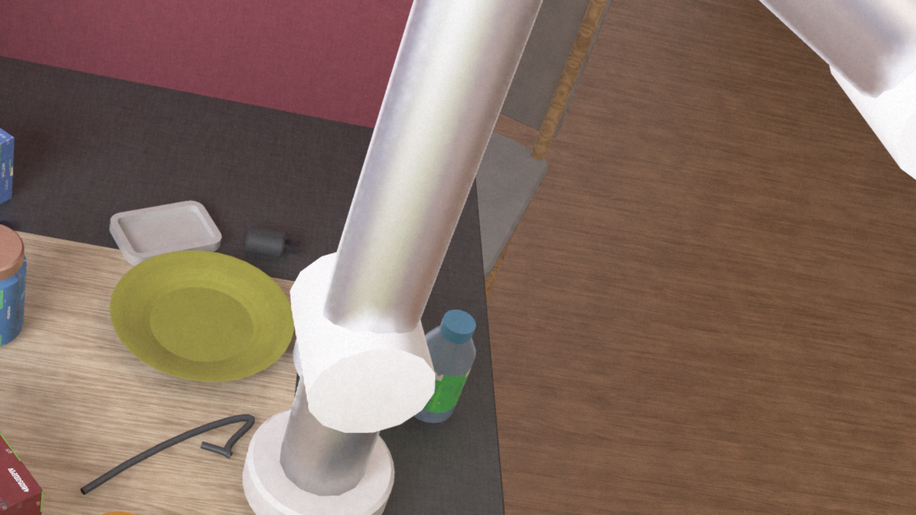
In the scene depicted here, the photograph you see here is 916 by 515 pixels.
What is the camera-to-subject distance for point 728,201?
3268mm

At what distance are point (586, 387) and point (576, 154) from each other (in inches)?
33.15

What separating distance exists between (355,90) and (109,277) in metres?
0.395

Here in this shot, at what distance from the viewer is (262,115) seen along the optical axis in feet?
4.656

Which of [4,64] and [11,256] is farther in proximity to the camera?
[4,64]

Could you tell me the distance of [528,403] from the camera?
8.276 feet

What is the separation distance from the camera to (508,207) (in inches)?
87.48

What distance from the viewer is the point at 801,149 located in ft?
11.708

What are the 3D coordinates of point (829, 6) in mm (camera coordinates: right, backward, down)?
(220, -722, -148)

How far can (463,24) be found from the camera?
0.714 metres

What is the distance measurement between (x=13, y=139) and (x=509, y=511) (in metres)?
1.386

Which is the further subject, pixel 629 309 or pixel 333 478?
pixel 629 309

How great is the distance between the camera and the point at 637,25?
3861mm

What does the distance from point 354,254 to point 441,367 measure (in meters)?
0.272

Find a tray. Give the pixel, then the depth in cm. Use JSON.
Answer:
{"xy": [164, 230], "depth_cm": 123.0}

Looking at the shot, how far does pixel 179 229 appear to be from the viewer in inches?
48.70

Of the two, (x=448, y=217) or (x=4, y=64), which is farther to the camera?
(x=4, y=64)

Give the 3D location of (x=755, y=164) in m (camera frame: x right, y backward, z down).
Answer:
(0.837, -3.442, -0.263)
